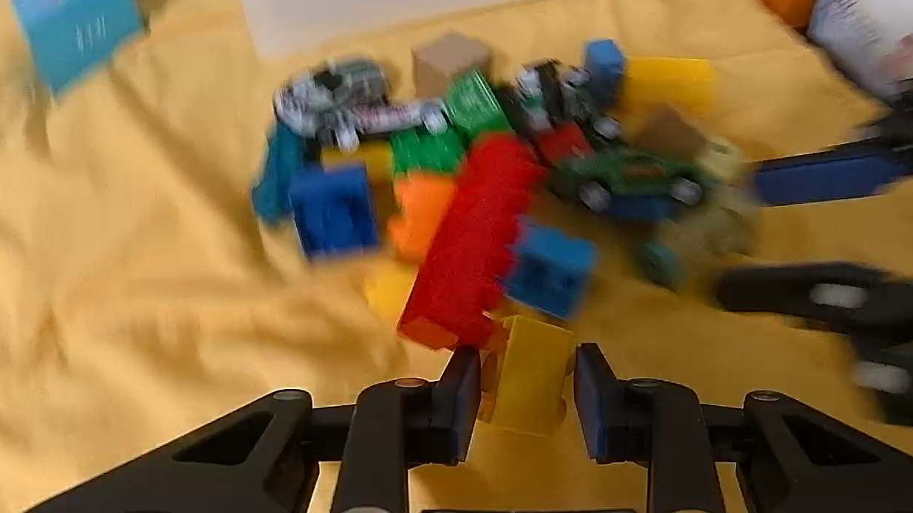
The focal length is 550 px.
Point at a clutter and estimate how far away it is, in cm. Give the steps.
Position in the image: (438, 61)
Opposite edges: (413, 78), (486, 47)
Span in the image = sqrt((486 - 413)**2 + (78 - 47)**2) = 79 px
Physical span ~ 3.9 cm
Distance from the camera = focal length * physical span / span in the image = 550 * 3.9 / 79 = 27.2 cm
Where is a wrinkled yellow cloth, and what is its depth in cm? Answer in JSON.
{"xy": [118, 301], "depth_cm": 18.4}
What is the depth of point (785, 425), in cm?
8.2
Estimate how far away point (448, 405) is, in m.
0.104
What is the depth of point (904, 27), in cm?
29.1
